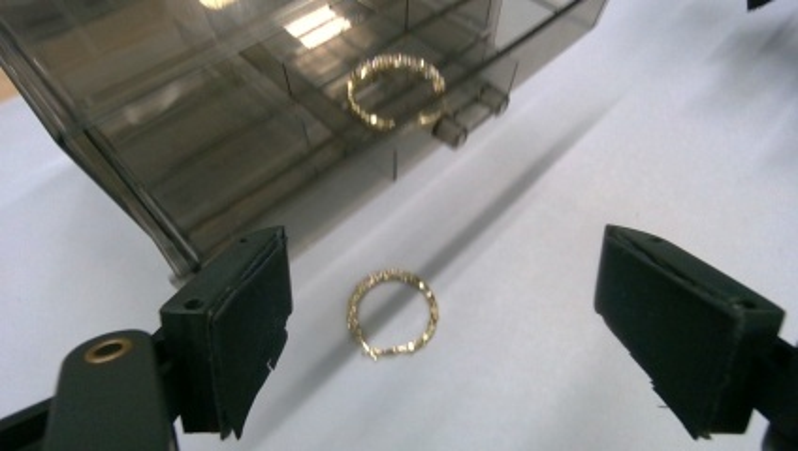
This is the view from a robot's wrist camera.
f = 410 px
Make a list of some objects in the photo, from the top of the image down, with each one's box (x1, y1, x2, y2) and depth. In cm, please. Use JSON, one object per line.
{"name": "gold ring", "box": [346, 53, 446, 132], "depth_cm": 19.0}
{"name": "gold ring", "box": [346, 269, 439, 361], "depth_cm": 20.6}

